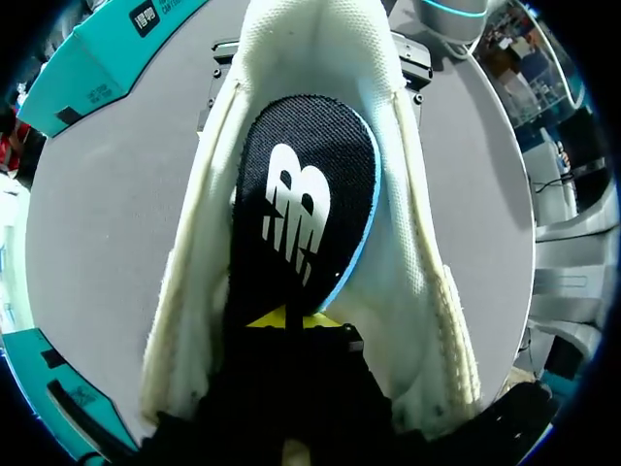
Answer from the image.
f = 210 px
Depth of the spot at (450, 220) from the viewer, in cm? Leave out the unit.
15.1
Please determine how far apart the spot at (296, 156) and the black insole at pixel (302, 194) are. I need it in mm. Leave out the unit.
16
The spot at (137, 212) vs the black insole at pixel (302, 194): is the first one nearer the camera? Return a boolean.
false
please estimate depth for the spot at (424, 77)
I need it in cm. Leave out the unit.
7.5
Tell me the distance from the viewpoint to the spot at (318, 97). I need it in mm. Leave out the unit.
72
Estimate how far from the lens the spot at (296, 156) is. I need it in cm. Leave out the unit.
8.2
